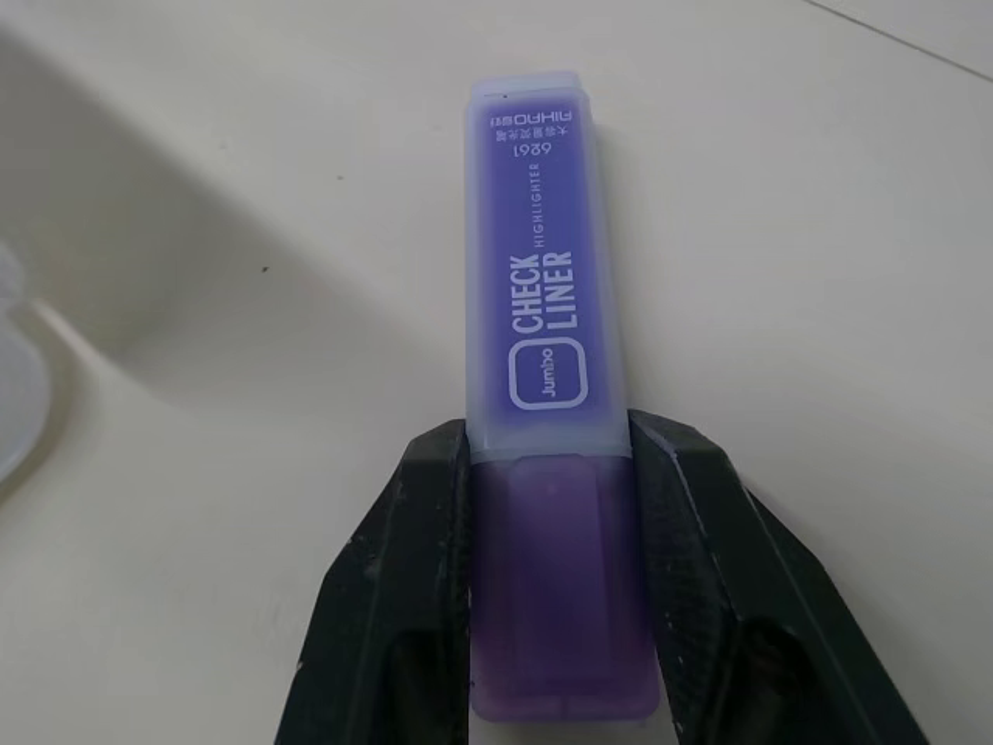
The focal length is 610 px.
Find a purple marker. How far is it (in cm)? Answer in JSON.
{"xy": [563, 651], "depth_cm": 7.8}
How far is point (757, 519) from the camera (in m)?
0.07
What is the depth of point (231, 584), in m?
0.11
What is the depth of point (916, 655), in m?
0.09
